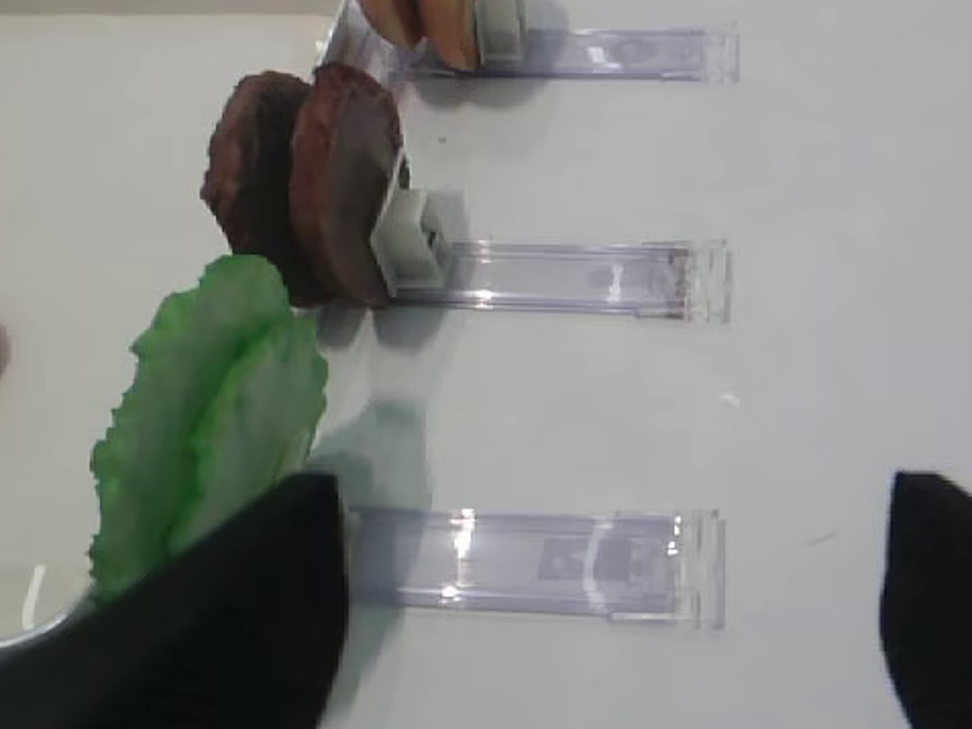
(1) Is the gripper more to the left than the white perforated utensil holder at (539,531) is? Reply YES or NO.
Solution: No white perforated utensil holder visible
